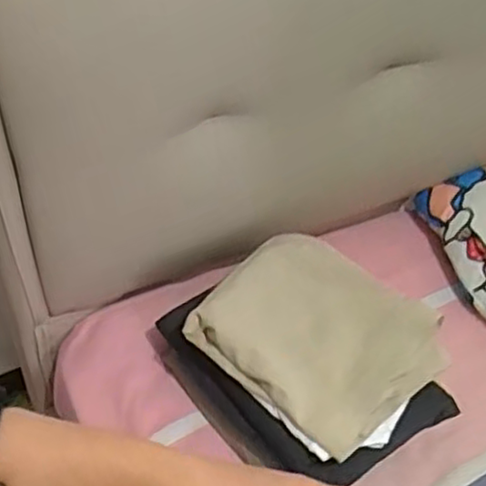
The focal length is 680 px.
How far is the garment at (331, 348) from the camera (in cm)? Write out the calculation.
Opposite edges: (239, 264), (402, 412)
Physical size ~ 28.8 cm
Size in pixels = sqrt((402 - 239)**2 + (412 - 264)**2) = 220 px
Depth = focal length * physical size / size in pixels = 680 * 28.8 / 220 = 89.0 cm
